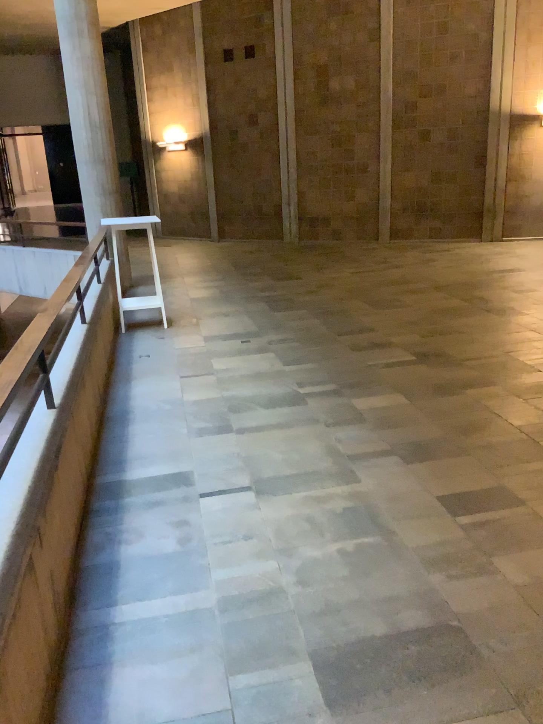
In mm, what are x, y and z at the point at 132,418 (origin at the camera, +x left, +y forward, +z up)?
(981, 4301, -461)

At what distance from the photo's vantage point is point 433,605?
2.41 meters

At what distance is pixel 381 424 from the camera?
13.1ft

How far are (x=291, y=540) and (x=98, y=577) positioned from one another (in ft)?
2.90

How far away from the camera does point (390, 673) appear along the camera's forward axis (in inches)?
82.7

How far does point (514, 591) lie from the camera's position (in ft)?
8.04

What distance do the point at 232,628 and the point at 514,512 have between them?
1.54 m

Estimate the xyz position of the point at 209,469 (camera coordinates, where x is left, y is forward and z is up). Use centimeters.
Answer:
(36, 356, -68)

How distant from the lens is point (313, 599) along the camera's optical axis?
2471 mm

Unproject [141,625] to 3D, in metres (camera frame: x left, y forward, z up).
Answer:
(0.51, 2.37, -1.07)

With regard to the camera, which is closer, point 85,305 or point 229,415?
point 229,415

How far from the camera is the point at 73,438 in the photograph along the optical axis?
10.2 ft

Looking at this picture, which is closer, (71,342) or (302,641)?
(302,641)

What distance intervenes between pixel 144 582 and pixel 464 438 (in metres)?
2.15

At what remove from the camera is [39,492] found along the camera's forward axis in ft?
7.96

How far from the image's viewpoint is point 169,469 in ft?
11.8

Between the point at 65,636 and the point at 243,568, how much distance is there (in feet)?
2.54

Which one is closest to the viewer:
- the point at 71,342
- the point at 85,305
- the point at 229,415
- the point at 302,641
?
the point at 302,641

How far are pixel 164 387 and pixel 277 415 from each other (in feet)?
3.58

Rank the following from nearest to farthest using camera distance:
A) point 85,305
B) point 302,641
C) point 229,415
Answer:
1. point 302,641
2. point 229,415
3. point 85,305

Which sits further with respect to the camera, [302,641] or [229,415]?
[229,415]

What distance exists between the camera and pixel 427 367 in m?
4.95

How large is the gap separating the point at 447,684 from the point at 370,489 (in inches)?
50.1
